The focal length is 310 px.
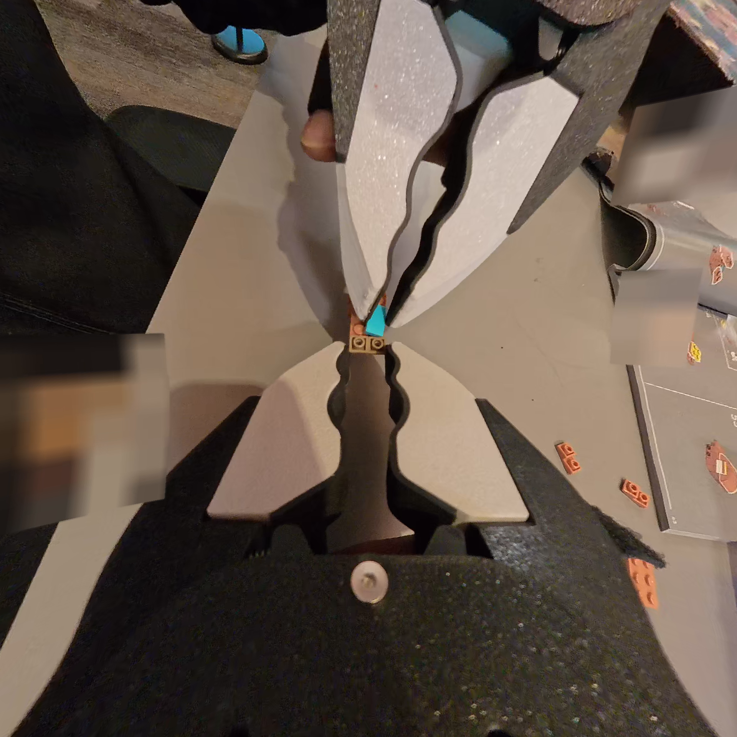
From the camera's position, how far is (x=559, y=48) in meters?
0.092

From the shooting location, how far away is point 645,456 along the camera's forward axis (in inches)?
7.81

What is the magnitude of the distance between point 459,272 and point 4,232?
0.608ft

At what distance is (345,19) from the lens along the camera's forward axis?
0.081m

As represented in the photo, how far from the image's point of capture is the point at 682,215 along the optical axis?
0.305 m

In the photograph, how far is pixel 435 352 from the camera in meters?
0.182

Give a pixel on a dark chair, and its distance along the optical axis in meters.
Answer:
(173,146), 0.306 meters

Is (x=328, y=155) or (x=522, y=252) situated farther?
(x=522, y=252)

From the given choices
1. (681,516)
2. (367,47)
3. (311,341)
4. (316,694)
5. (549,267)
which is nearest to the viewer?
(316,694)

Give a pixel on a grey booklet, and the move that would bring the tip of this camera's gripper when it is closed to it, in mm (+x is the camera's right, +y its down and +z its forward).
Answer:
[686,438], offset (216, 57, 66)

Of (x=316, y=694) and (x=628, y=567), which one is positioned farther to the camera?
(x=628, y=567)

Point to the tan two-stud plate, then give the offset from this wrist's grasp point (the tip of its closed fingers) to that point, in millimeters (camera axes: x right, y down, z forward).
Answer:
(367,344), offset (0, -1, -11)

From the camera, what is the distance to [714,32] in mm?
306

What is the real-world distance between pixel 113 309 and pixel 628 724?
0.229 meters

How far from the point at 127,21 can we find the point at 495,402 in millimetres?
2136

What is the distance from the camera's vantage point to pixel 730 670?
0.539 feet

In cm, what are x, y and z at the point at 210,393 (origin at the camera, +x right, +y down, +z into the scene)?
(-7.2, 1.1, 14.1)

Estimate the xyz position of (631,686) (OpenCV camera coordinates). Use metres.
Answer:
(0.034, 0.041, 0.040)

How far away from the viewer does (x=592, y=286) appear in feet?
0.798

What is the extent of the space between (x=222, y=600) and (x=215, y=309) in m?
0.137
